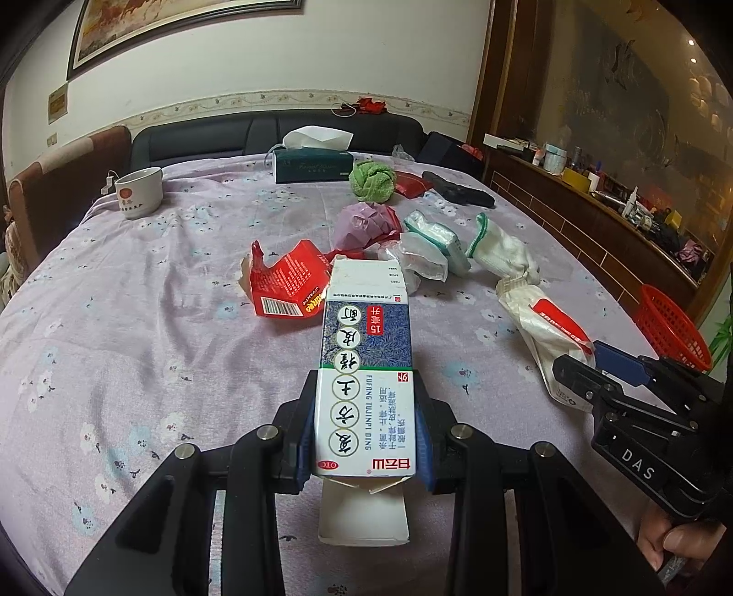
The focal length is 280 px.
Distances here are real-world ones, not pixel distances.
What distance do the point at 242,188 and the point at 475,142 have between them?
146.2 cm

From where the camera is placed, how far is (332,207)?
1.278 ft

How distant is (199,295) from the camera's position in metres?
0.212

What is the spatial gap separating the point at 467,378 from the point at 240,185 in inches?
18.17

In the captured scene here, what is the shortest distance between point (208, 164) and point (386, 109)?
1385mm

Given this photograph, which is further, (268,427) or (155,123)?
(155,123)

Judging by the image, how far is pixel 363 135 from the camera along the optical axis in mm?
1336

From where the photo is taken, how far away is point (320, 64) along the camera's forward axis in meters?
1.204

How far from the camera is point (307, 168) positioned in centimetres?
45.5

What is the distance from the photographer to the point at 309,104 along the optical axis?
1.356 metres

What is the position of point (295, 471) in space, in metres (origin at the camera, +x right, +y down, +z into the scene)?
(-0.018, 0.044, 0.064)

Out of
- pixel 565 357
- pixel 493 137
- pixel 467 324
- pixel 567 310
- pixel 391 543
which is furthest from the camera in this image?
pixel 493 137

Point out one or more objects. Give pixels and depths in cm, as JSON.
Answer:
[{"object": "medicine box", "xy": [366, 366], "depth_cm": 9.9}]

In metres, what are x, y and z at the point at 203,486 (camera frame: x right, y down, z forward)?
(-0.045, 0.051, 0.057)

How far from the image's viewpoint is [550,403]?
172 millimetres

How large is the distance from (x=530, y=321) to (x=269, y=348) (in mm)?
181

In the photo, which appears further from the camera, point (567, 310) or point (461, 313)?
point (567, 310)

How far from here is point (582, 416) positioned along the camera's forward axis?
0.162m
